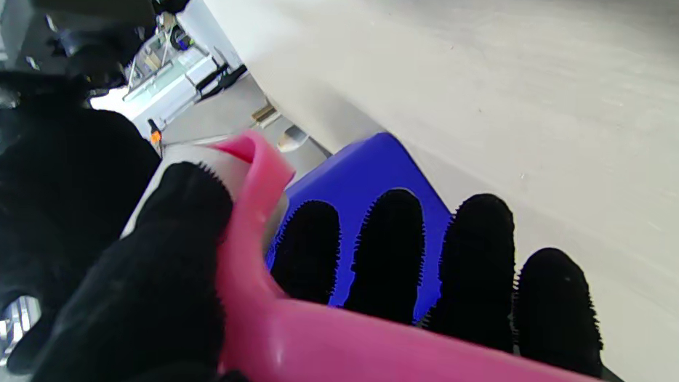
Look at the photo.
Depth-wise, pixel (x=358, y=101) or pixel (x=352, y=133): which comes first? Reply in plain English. Weighing pixel (x=358, y=101) against pixel (x=352, y=133) for camera distance, the nearer is pixel (x=358, y=101).
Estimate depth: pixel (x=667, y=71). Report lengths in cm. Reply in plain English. Pixel (x=667, y=71) is at a depth of 15.5 cm.
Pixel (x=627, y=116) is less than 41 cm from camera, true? Yes.
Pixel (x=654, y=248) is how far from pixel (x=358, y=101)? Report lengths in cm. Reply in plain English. The segment joining pixel (x=358, y=101) and pixel (x=654, y=248) has a length of 30.6 cm.
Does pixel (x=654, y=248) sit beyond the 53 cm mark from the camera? No.
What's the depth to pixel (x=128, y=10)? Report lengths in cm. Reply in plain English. Pixel (x=128, y=10) sits 13.6 cm from the camera.
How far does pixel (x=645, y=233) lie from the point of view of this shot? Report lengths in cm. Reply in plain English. In camera coordinates, pixel (x=645, y=233) has a depth of 21.7 cm.
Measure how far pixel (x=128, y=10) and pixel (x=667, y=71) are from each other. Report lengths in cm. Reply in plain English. A straight line from pixel (x=128, y=10) to pixel (x=667, y=71) would be 19.5 cm long.
